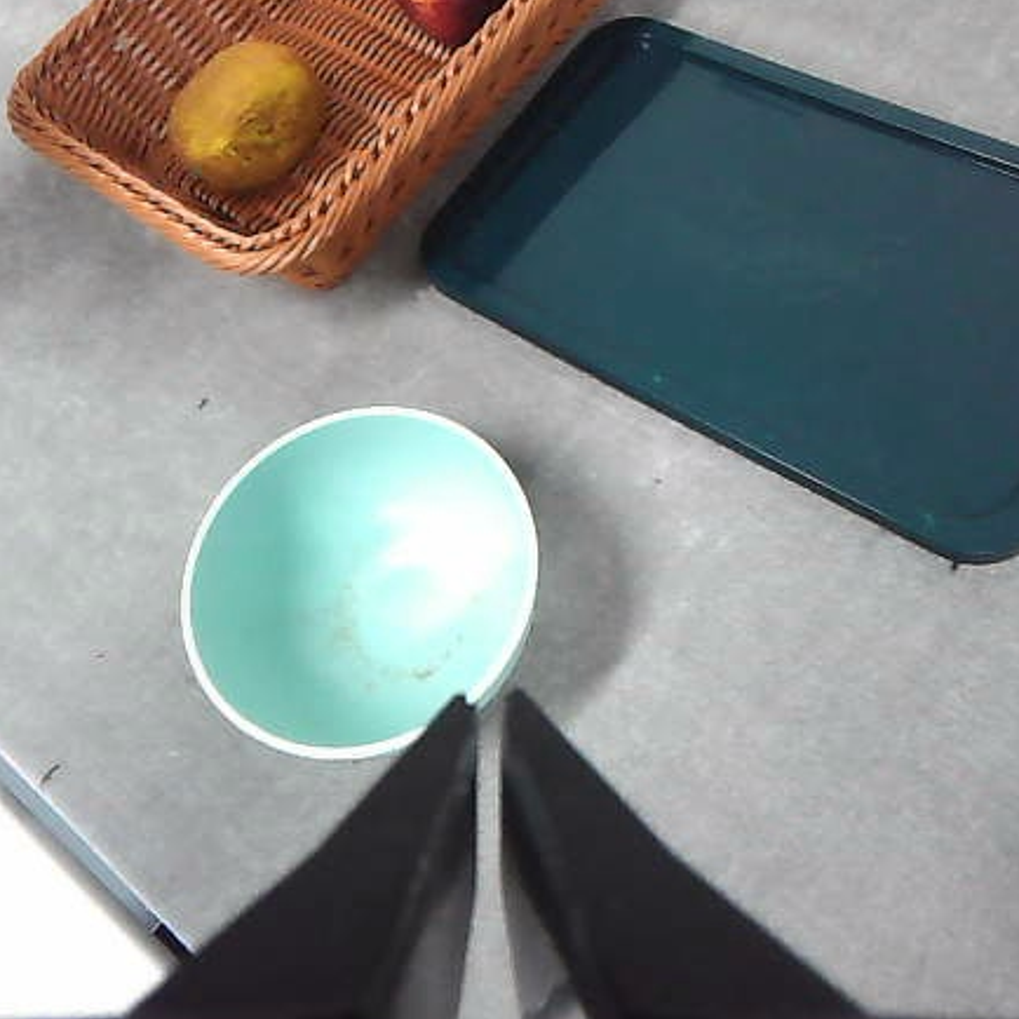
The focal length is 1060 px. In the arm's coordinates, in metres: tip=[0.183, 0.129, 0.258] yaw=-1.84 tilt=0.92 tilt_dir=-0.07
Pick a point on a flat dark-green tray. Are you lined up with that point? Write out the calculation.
Flat dark-green tray: pixel (815, 278)
Where the gripper would land, going straight down: (681, 954)
Error right in the picture ≈ 0.074 m
Error up in the picture ≈ 0.236 m
Picture right, in the arm's axes = (cos(yaw), sin(yaw)) = (cos(-1.84), sin(-1.84)) = (-0.266, -0.964)
Picture up, in the arm's axes = (-sin(yaw), cos(yaw)) = (0.964, -0.266)
Move = error right · picture right + error up · picture up = 0.074 · (-0.266, -0.964) + 0.236 · (0.964, -0.266) = (0.208, -0.134) m
Target = tip + move = (0.183, 0.129) + (0.208, -0.134) = (0.391, -0.005) m
Length of the move = √(0.208² + (-0.134)²) = 0.247 m
Lined up (within 0.02 m)? 0.247 ≥ 0.02, so no
